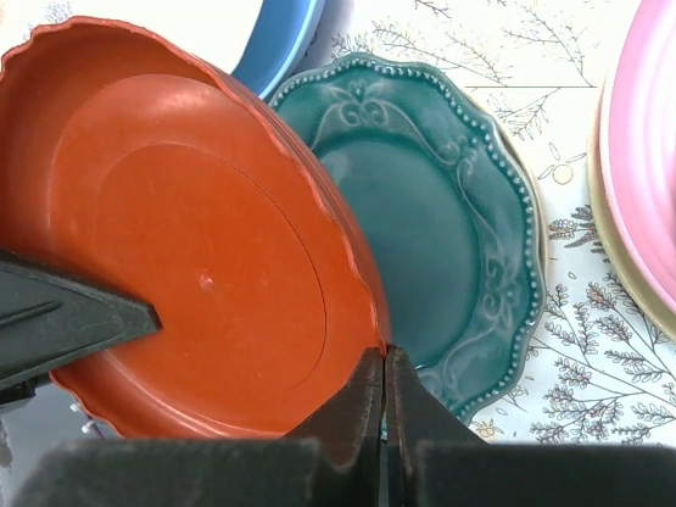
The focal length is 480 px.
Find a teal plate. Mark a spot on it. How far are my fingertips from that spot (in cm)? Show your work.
Where the fingertips would meet: pixel (385, 359), depth ≈ 14.9 cm
Teal plate: pixel (423, 171), depth ≈ 24.1 cm
Ahead = object depth - fingertip depth = 24.1 - 14.9 = 9.2 cm
Right of the fingertips ≈ 1.8 cm
Down from the fingertips ≈ -8.3 cm
Distance = √(ahead² + right² + down²) = √(9.2² + 1.8² + (-8.3)²) = 12.5 cm
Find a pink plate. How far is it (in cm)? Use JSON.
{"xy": [675, 35], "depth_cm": 17.2}
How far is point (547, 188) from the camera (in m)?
0.23
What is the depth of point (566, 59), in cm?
21.2
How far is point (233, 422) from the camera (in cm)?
21.0
